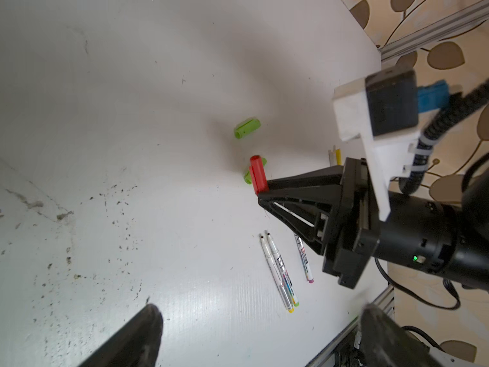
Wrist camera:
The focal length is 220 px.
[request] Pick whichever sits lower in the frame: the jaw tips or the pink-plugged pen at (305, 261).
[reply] In the frame, the jaw tips appear lower than the pink-plugged pen at (305, 261).
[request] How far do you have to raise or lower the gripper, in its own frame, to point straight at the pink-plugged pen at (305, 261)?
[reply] Move 171 millimetres down.
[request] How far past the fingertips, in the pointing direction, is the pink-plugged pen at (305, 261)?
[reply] It's 213 millimetres.
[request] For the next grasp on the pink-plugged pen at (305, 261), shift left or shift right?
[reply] My answer: right.
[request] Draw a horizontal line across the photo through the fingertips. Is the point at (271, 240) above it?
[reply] Yes.
